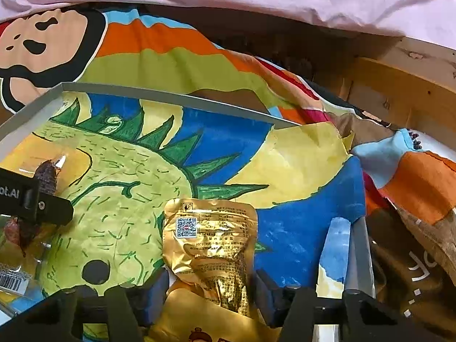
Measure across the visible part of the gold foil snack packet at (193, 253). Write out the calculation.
True size ≈ 5.0 cm
Opposite edges: (162, 250), (253, 259)
Size in the image = √((253 − 162)² + (259 − 250)²) = 91 px
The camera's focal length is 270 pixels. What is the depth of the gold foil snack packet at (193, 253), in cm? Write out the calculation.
Depth = focal length × true size / size in the image = 270 × 5.0 / 91 = 14.8 cm
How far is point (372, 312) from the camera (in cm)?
7.3
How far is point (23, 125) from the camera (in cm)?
25.5
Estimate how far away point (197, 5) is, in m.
0.374
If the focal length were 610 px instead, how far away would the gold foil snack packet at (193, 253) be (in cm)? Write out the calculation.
Depth = focal length × true size / size in the image = 610 × 5.0 / 91 = 33.5 cm
